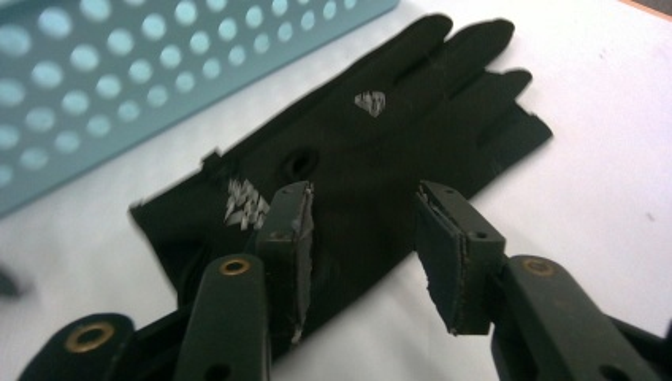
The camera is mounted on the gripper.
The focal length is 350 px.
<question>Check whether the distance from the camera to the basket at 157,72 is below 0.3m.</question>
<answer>yes</answer>
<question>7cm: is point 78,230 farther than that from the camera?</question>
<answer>yes</answer>
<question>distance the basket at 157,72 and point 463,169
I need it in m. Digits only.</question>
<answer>0.149</answer>
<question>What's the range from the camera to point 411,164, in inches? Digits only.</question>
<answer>6.2</answer>
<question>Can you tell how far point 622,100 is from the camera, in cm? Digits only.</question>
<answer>17.6</answer>
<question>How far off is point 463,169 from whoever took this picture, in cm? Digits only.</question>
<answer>15.6</answer>
